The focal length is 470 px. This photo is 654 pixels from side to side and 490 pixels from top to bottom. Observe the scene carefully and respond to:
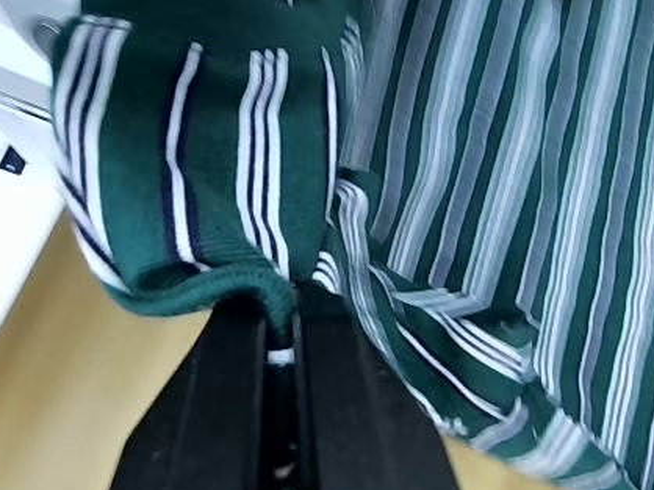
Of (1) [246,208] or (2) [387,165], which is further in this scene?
(2) [387,165]

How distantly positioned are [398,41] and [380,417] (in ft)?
0.66

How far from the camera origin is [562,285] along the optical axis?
0.23 m

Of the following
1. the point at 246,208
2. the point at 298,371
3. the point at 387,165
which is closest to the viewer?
the point at 298,371

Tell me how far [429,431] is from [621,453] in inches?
7.90

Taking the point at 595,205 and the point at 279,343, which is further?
the point at 595,205

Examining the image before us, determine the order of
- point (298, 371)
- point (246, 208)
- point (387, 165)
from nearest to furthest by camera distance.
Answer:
point (298, 371) < point (246, 208) < point (387, 165)

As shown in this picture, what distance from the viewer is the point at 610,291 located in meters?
0.23

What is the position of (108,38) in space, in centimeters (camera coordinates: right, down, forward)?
(-4.2, -4.0, 9.0)

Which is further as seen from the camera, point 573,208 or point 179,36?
point 573,208

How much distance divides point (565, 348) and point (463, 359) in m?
0.06

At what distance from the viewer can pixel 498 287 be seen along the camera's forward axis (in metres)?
0.22

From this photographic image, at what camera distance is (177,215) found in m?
0.08

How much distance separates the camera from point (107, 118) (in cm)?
8.5

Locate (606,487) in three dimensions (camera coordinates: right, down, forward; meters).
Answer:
(0.117, 0.102, 0.209)

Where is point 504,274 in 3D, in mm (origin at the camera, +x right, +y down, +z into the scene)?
(80, 13, 219)

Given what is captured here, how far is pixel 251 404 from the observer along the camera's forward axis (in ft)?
0.21

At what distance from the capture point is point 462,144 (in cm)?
22.6

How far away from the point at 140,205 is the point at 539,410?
0.18 m

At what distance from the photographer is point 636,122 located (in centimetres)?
25.5

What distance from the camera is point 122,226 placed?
0.08 metres

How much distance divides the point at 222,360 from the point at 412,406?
0.089 feet

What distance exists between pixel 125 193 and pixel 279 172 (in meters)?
0.03
